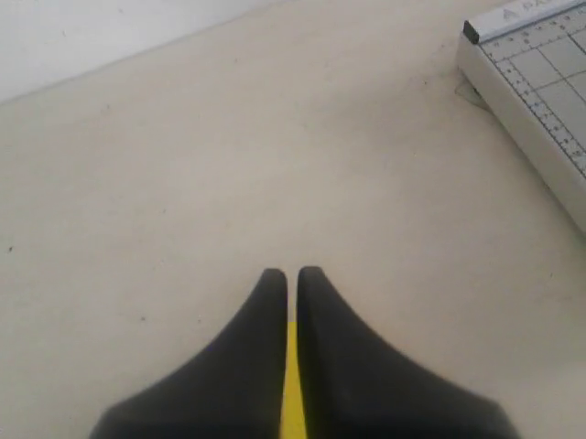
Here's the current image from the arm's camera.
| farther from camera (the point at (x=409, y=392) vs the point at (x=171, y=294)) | The point at (x=171, y=294) |
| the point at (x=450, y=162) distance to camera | 306 mm |
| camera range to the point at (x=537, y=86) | 279 mm |
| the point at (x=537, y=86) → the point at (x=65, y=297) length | 344 mm |
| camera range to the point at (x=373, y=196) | 305 mm |
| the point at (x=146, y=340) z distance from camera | 288 mm |
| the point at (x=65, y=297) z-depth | 313 mm |
